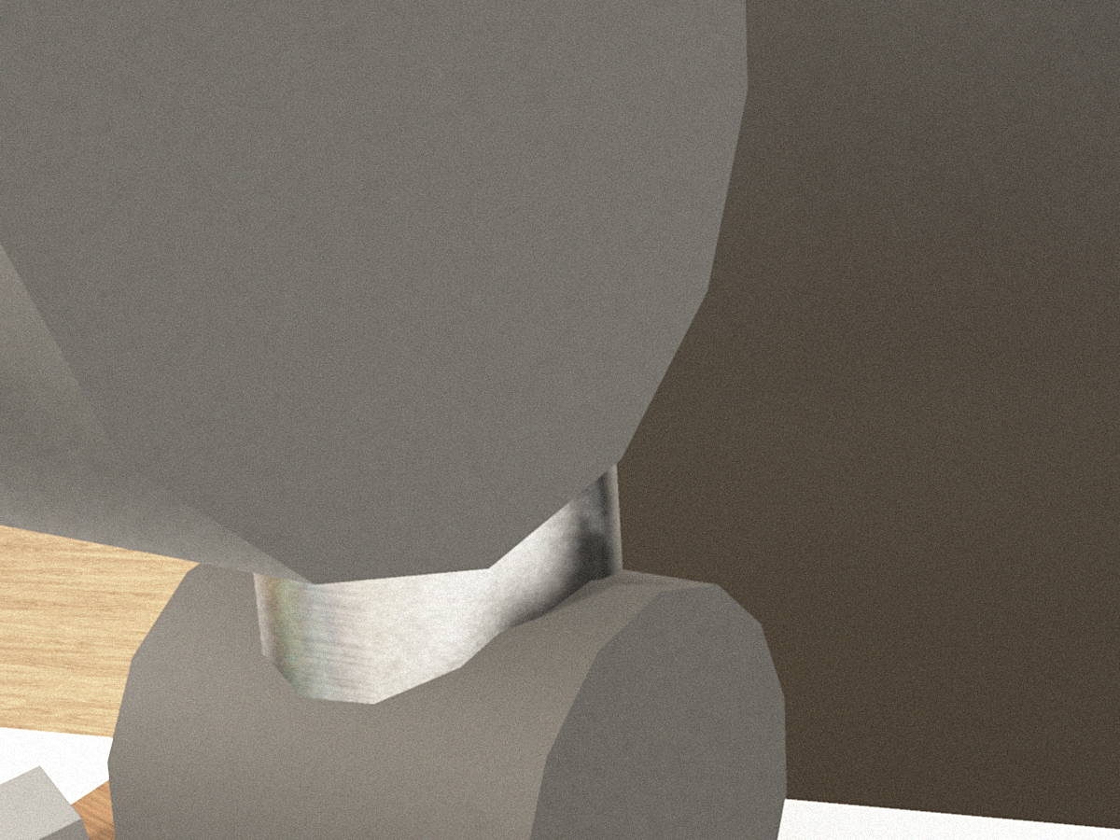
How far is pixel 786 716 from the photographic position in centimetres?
99.3

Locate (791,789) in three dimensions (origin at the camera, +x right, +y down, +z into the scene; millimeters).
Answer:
(136, 217, 1015)

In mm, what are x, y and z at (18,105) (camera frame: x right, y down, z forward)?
(-37, -22, 119)

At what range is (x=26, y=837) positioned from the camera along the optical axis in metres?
0.566

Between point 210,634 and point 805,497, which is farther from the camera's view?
point 805,497

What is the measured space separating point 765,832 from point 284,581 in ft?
0.438

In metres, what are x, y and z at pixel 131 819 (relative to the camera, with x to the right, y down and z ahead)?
(-0.099, 0.092, 0.397)

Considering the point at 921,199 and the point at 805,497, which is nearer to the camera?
the point at 921,199

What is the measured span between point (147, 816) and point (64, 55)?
30.2 centimetres

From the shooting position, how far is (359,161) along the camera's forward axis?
0.483ft

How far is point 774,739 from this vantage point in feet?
1.356

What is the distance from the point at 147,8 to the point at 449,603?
238mm

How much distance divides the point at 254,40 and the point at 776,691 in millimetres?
301

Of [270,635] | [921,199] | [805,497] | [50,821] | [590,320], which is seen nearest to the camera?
[590,320]

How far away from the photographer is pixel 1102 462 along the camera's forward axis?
85.2 cm

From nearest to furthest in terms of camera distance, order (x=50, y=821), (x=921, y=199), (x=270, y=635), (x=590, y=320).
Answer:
(x=590, y=320) < (x=270, y=635) < (x=50, y=821) < (x=921, y=199)

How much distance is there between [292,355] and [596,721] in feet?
0.715

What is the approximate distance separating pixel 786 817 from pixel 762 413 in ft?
1.198

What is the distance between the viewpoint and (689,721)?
0.379 m

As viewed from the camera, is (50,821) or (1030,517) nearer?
(50,821)

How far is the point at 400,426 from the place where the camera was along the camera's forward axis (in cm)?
15.5

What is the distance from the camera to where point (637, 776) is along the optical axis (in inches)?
14.28

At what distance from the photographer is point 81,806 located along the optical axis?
0.656 metres
